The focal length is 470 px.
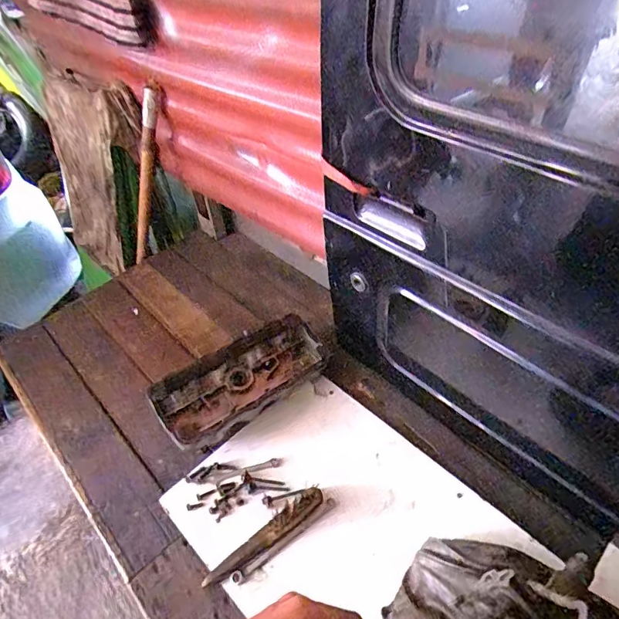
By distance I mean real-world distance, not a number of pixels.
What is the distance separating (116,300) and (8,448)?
94.2 cm

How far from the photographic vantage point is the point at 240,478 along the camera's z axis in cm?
76.6

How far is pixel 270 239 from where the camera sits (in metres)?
1.09

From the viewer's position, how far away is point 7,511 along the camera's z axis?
1505 mm

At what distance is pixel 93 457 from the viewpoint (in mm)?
827

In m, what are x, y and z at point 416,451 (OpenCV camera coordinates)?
(0.179, 0.237, 0.786)

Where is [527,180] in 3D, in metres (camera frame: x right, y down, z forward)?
(0.236, -0.139, 0.507)

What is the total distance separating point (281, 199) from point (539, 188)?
55.0 cm

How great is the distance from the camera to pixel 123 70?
1072 mm

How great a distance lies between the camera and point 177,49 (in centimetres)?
86.9

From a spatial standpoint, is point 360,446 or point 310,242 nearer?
point 360,446

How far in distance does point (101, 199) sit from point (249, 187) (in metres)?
0.50

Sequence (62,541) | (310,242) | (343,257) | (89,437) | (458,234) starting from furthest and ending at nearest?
(62,541), (310,242), (89,437), (343,257), (458,234)

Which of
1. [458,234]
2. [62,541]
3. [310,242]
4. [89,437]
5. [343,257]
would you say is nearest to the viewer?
[458,234]

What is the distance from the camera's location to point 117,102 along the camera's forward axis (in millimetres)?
985

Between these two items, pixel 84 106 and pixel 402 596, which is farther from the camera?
pixel 84 106

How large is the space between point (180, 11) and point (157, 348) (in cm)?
64.0

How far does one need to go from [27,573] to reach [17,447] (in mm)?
482

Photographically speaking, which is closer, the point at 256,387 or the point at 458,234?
the point at 458,234

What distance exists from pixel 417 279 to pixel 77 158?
3.464 ft

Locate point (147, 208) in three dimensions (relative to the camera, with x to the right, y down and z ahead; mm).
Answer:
(-451, -283, 1307)

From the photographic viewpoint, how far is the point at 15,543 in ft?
4.44

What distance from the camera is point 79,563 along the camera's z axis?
50.69 inches
